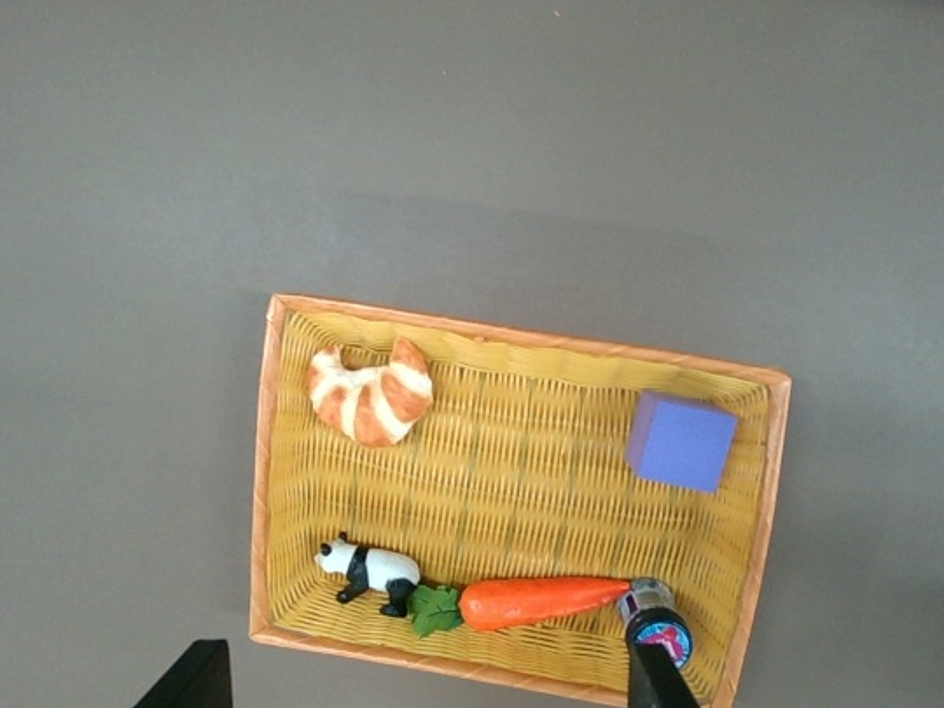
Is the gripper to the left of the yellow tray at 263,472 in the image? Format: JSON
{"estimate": false}

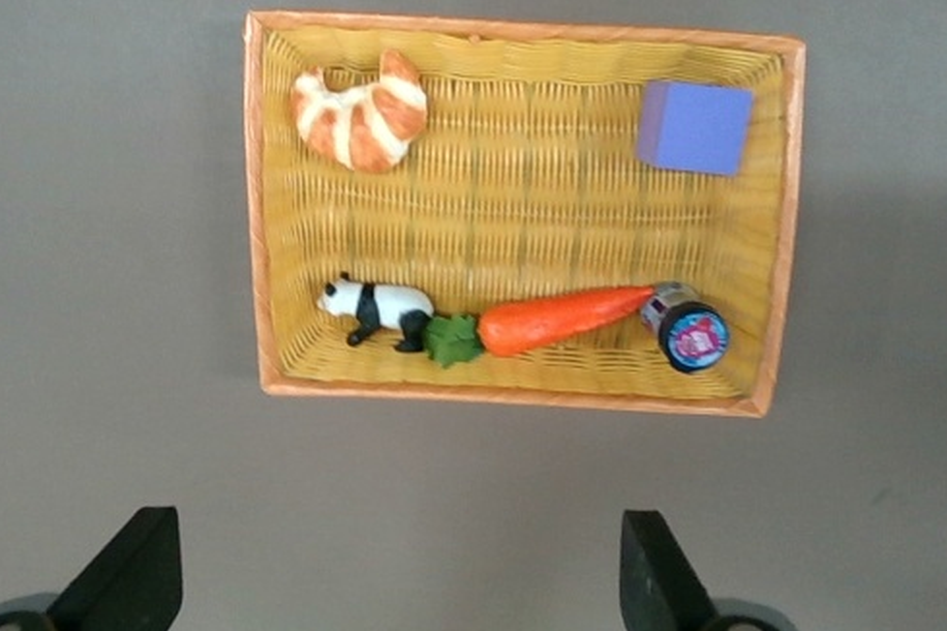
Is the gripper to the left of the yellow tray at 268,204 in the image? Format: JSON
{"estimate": false}

